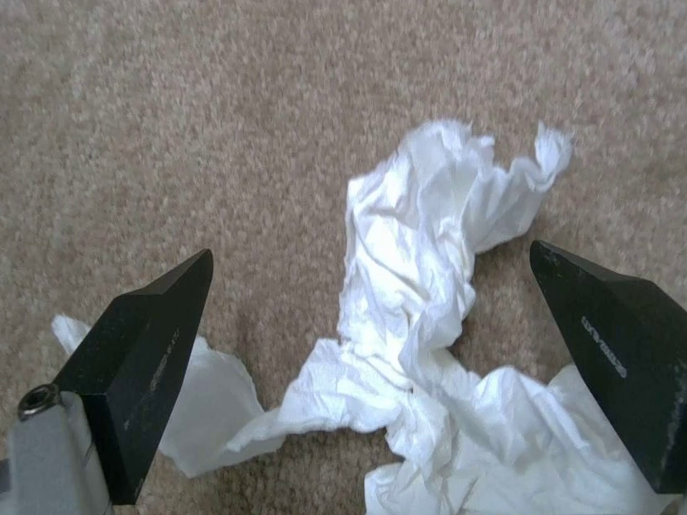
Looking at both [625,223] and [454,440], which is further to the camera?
[625,223]

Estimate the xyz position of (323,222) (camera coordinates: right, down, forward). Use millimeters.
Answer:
(-8, -10, 160)

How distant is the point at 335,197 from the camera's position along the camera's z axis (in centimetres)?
16.2

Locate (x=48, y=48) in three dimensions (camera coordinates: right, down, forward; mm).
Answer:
(-140, -74, 188)

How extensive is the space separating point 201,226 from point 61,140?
7.5 centimetres

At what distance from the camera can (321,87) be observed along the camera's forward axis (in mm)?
171

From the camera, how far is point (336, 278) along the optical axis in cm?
15.5

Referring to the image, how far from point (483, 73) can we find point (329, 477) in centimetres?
13.2

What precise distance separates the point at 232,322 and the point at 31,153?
111 mm

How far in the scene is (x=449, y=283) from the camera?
0.125 metres

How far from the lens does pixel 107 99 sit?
0.589 ft

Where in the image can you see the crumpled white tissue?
(430,320)

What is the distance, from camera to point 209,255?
0.416 ft

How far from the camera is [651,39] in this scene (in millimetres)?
162

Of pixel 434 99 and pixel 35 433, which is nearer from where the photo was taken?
pixel 35 433

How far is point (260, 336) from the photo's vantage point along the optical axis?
153 mm

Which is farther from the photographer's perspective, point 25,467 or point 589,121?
point 589,121
